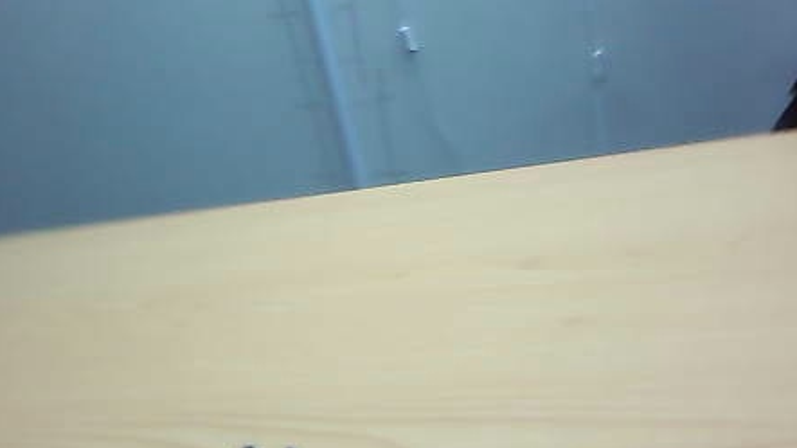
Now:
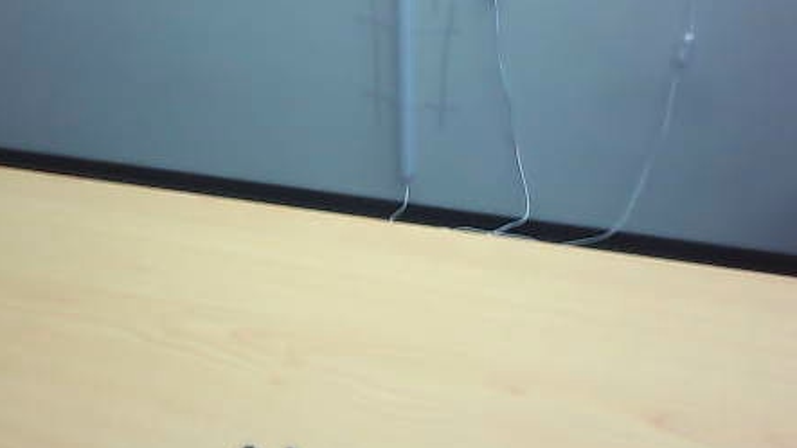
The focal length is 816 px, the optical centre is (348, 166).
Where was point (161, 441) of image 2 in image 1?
[64, 378]
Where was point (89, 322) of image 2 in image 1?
[3, 319]
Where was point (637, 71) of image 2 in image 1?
[562, 94]
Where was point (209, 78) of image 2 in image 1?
[167, 192]
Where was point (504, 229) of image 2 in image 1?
hidden
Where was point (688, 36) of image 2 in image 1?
[597, 52]
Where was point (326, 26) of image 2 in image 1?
[266, 117]
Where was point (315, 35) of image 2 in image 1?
[258, 128]
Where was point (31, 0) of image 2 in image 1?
out of view
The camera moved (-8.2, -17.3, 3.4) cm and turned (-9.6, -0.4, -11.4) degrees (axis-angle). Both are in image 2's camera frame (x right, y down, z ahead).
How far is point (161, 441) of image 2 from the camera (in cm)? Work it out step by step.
In image 1: (64, 378)
Lens distortion: small
Without the rotation = (64, 378) rotated by (9.6, 0.4, 11.4) degrees = (55, 180)
Disparity in y = 180 − 441 = -261 px
Pixels from centre = 180 − 166 = 14 px
Depth = (focal length × move down − pixels from centre × move ahead) ÷ disparity = (816 × (-17.3) − 14 × 3.4) ÷ (-261) = (-14116.8 − 47.6) ÷ (-261) = -14164.4 ÷ (-261) = 54.3 cm
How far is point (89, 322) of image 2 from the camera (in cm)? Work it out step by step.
In image 1: (3, 319)
Lens distortion: small
Without the rotation = (3, 319) rotated by (9.6, 0.4, 11.4) degrees = (3, 112)
Disparity in y = 112 − 322 = -210 px
Pixels from centre = 112 − 166 = -54 px
Depth = (focal length × move down − pixels from centre × move ahead) ÷ disparity = (816 × (-17.3) − (-54) × 3.4) ÷ (-210) = (-14116.8 − (-183.6)) ÷ (-210) = -13933.2 ÷ (-210) = 66.3 cm
